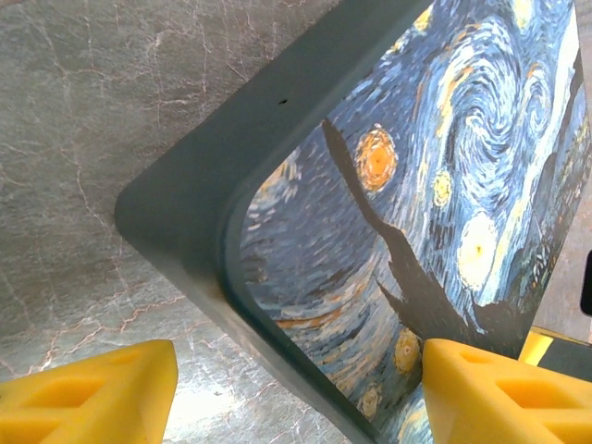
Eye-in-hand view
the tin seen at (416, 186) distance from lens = 0.083 m
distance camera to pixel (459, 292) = 0.101 m
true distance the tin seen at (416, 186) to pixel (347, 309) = 0.033 m
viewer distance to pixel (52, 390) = 0.069 m
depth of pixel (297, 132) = 0.062 m
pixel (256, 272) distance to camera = 0.059 m
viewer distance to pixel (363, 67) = 0.070 m
